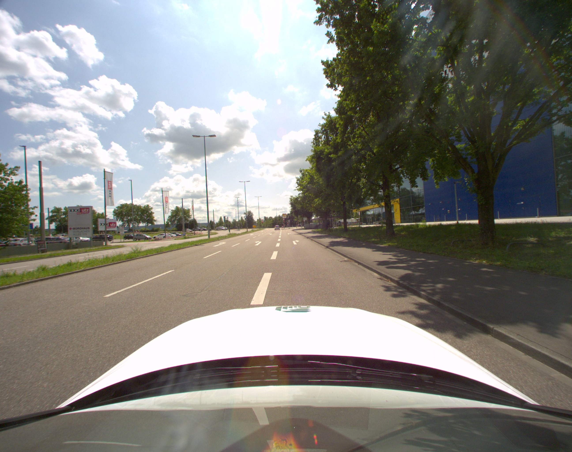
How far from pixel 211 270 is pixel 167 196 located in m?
48.0

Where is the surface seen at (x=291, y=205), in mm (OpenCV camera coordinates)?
(327, -5690, 62844)

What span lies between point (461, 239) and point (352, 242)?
6.19m

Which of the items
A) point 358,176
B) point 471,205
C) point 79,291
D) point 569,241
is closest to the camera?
point 79,291

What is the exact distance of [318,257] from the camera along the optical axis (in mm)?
10271

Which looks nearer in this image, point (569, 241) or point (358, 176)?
point (569, 241)

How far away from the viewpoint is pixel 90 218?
29.3 m

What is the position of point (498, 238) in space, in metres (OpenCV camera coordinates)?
(10.08, 0.64, 10.33)

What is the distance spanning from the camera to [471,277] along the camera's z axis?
201 inches

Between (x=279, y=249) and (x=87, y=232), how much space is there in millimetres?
31152

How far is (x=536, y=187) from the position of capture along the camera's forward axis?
2057 cm

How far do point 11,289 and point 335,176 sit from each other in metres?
16.7

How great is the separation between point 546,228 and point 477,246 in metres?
4.22

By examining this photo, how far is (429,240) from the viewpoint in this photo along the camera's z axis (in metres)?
12.1

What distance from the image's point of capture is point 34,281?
21.4 feet

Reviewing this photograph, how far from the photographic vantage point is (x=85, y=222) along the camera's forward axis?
2929 cm

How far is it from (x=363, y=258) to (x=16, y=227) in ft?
99.3

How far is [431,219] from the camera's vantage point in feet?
114

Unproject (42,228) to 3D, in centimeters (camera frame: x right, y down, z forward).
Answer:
(-2640, 44, 2280)

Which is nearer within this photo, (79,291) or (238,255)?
(79,291)

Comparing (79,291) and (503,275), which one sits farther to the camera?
(79,291)

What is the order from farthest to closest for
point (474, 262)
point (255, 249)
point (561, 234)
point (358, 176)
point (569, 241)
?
point (358, 176)
point (255, 249)
point (561, 234)
point (569, 241)
point (474, 262)

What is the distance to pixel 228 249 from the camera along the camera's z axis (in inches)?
605
